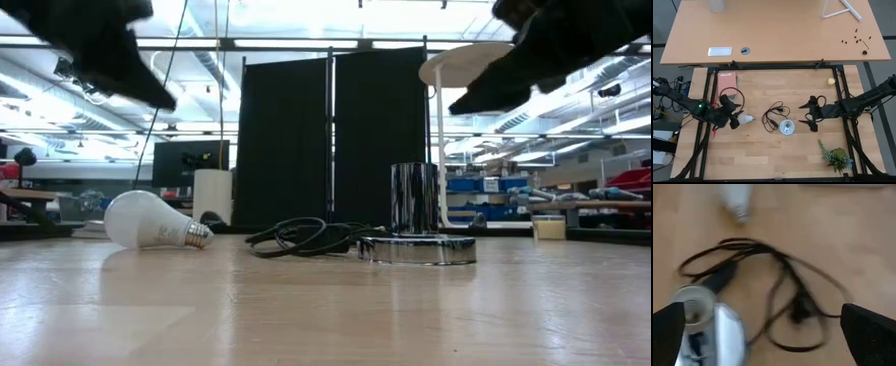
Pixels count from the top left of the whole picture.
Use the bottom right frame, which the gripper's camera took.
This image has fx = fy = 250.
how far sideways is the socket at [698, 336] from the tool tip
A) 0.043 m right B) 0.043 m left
B) 0.043 m left
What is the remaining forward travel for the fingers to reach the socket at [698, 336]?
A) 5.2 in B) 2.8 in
B) 2.8 in
